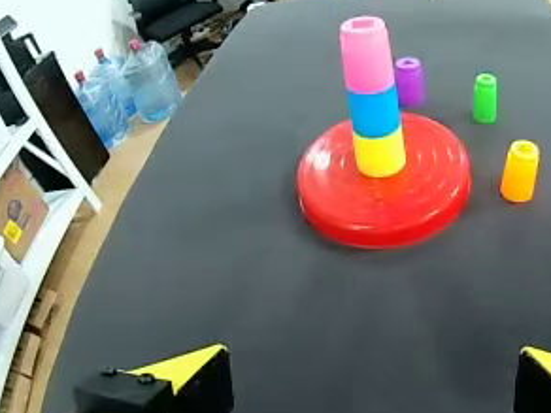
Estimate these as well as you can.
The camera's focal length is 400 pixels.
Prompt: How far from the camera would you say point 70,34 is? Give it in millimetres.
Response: roughly 2140 mm

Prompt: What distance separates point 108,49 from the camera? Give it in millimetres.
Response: roughly 2522 mm

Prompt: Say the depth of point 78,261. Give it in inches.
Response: roughly 62.7 in

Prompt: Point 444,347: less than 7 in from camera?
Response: no

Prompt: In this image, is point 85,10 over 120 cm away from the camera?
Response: yes

